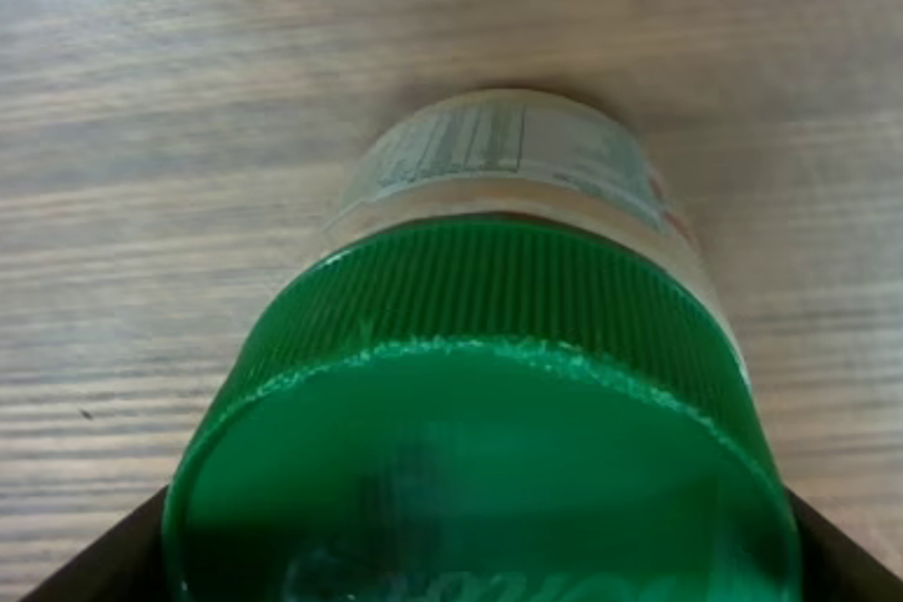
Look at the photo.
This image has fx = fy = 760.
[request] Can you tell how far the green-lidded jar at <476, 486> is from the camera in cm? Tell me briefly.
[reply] Depth: 7.0 centimetres.
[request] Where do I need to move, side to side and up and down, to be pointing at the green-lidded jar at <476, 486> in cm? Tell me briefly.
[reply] 0.0 centimetres left and 2.2 centimetres up should do it.
